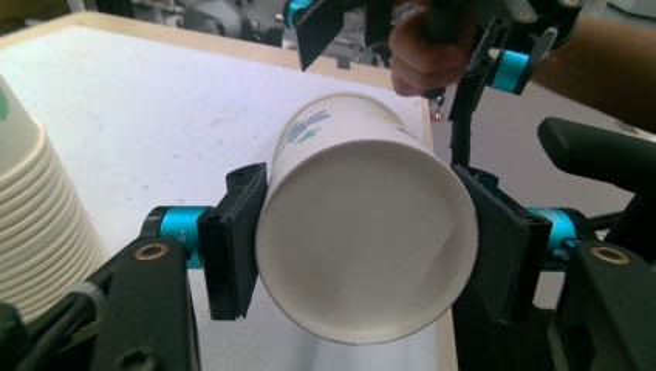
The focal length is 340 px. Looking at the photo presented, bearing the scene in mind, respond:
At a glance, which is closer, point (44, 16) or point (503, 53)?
point (503, 53)

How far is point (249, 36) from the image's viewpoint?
5.984ft

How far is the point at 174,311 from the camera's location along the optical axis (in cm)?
5.4

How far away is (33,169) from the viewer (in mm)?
139

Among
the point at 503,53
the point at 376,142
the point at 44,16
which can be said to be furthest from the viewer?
the point at 44,16

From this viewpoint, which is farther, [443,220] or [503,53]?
[503,53]

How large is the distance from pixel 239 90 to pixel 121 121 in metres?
0.130

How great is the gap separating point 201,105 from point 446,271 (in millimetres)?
336

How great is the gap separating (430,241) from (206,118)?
0.311m

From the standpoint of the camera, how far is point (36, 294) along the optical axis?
160 millimetres

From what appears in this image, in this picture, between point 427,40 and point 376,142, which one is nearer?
point 376,142

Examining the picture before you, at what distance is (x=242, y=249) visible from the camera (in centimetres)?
7.9

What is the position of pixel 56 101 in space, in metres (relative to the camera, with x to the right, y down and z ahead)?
(-0.269, -0.083, 0.329)

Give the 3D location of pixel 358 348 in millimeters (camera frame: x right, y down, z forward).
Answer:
(17, 94, 191)

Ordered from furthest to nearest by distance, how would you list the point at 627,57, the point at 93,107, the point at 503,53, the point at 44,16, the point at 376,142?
1. the point at 44,16
2. the point at 93,107
3. the point at 627,57
4. the point at 503,53
5. the point at 376,142

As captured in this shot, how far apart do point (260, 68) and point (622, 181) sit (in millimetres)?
413

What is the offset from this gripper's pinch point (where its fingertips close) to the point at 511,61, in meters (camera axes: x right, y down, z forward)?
(0.059, -0.054, 0.012)

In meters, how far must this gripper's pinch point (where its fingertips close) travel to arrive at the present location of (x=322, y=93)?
0.327

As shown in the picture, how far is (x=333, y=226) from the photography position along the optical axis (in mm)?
82

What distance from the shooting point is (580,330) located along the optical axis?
0.214ft

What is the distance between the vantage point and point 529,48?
135 millimetres

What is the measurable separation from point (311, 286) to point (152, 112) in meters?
0.322

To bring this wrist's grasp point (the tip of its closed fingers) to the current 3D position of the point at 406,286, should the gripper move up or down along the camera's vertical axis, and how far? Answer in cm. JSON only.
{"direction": "down", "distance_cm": 1.9}

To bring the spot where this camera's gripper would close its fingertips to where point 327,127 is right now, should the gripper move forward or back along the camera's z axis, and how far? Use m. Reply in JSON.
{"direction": "back", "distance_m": 0.020}

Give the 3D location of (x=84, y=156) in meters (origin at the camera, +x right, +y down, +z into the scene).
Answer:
(-0.202, -0.023, 0.276)

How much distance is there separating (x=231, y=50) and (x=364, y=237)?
497 millimetres

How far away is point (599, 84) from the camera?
10.34 inches
